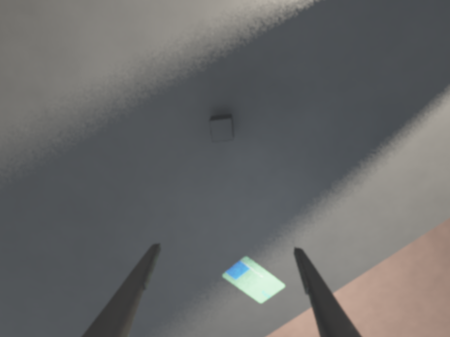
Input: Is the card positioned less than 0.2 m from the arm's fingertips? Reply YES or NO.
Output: NO.
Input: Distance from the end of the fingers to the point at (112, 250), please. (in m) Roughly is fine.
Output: About 0.31 m.
